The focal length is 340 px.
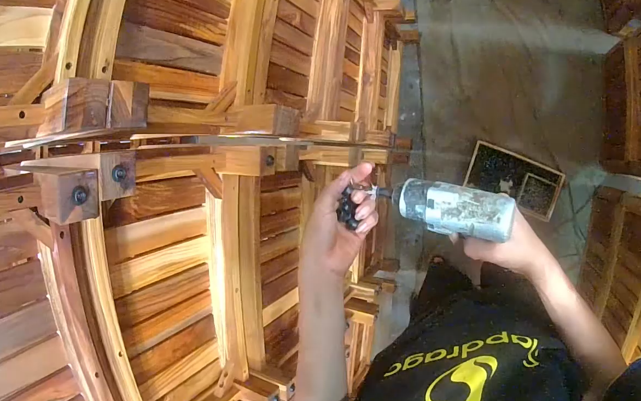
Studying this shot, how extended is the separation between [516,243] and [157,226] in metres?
0.48

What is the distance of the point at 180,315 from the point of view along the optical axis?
1.672 feet

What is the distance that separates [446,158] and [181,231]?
1010 millimetres

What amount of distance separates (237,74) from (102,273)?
14.00 inches

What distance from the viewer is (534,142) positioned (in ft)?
3.38

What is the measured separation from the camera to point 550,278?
300mm

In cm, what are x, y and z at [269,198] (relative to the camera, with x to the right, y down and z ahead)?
(-11.0, -0.6, 72.4)

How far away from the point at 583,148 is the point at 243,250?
1166 mm

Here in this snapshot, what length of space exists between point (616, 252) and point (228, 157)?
1.07m

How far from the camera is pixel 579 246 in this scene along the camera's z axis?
1.00 m

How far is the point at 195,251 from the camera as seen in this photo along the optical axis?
1.786 ft

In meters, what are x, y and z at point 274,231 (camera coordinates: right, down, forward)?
(-0.101, 0.068, 0.733)

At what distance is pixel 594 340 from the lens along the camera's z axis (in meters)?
0.27

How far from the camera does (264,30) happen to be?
0.53 metres

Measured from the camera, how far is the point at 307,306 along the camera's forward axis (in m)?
0.37

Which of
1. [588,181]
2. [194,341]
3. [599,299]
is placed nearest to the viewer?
[194,341]

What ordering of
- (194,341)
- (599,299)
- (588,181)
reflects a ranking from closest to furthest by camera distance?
(194,341), (599,299), (588,181)

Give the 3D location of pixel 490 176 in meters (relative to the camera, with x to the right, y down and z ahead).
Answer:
(0.624, -0.101, 1.133)

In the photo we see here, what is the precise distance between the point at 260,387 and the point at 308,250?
0.39m

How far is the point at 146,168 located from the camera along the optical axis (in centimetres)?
39.7

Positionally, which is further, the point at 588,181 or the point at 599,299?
the point at 588,181

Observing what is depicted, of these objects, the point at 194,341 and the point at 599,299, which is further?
the point at 599,299
